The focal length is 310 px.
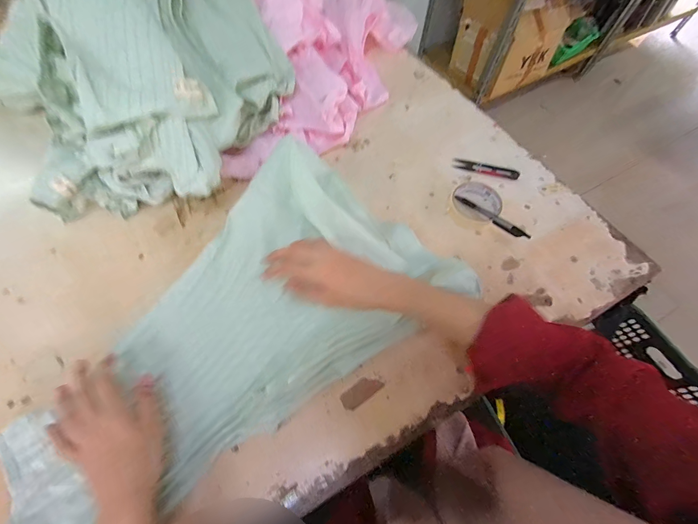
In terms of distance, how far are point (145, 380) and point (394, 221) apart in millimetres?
406

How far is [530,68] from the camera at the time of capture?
149.5 cm

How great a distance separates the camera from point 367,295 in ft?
1.160

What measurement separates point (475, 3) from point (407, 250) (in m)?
1.491

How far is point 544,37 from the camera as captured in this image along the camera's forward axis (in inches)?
54.85

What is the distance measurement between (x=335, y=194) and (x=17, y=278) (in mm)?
486

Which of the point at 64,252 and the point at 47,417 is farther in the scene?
the point at 64,252

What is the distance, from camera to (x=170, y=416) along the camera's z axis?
0.352 metres

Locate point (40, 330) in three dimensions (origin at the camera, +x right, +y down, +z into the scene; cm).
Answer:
(-42.5, 9.5, 42.1)

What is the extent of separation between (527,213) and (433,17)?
1521mm

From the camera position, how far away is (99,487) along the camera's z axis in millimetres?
296

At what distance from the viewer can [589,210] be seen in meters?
0.524

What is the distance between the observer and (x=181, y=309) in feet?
1.345

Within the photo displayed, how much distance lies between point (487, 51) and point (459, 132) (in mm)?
1147

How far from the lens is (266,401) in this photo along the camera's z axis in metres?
0.359

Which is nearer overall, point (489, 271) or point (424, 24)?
point (489, 271)

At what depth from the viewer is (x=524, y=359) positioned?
0.341 metres

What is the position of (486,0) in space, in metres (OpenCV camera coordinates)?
(0.581, -1.107, 1.297)

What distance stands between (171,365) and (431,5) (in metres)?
1.890

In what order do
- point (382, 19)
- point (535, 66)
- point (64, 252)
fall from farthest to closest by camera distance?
point (535, 66) → point (382, 19) → point (64, 252)

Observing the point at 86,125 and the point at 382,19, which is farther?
the point at 382,19

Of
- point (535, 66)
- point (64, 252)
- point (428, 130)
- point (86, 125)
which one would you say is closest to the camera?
point (86, 125)

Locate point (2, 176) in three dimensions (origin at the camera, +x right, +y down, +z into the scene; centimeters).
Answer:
(-62.7, -15.4, 55.3)
